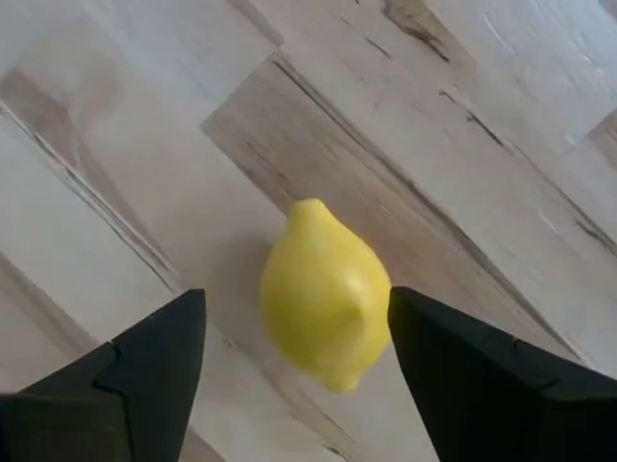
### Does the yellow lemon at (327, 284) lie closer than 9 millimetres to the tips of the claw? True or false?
false

